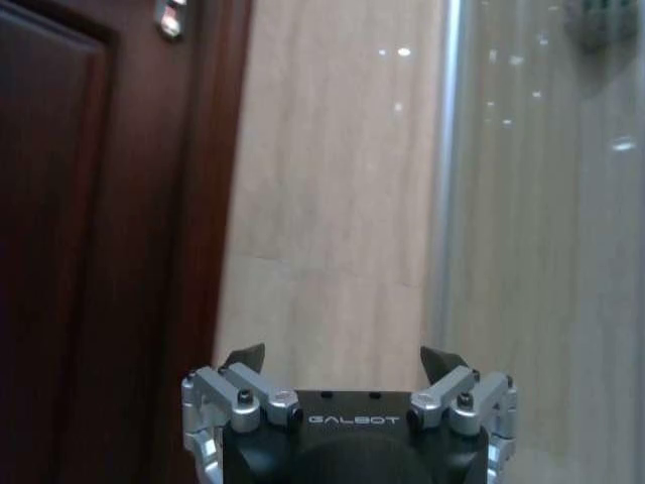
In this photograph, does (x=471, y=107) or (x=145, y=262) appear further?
(x=471, y=107)

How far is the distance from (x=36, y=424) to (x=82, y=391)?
0.07 metres

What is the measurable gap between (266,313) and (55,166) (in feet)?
1.21

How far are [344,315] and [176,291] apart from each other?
320 millimetres

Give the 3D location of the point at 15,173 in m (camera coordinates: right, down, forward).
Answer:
(-0.463, -0.083, 0.485)

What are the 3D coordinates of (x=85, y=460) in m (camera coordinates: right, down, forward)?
(-0.388, 0.255, 0.523)

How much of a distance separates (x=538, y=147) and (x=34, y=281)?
0.95 meters

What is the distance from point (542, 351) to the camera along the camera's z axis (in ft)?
2.26

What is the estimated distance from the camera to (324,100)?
0.65 metres

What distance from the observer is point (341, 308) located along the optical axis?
2.196 ft

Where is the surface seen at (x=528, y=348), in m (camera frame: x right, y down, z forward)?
(0.427, 0.159, 0.689)

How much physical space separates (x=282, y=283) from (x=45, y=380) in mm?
380

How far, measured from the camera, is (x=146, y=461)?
1.640ft

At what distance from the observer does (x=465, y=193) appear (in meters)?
0.78

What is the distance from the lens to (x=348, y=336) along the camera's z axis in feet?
2.23

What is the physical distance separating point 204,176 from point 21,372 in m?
0.35

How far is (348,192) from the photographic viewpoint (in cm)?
68.2

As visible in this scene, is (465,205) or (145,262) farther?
(465,205)

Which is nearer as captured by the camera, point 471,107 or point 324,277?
point 324,277

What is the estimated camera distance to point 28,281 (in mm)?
492

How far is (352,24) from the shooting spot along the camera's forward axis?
69.5cm
